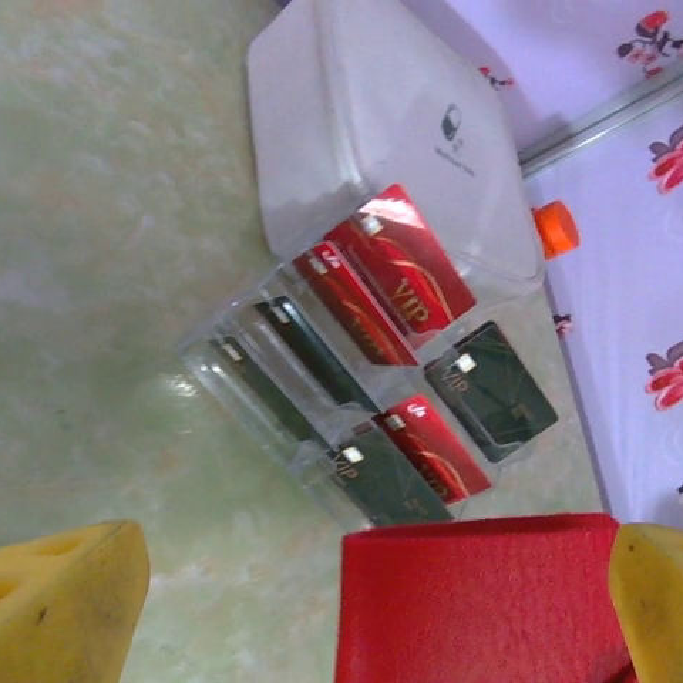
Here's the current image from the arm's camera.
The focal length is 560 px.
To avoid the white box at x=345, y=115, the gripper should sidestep right.
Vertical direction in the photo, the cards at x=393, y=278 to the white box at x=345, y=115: up.
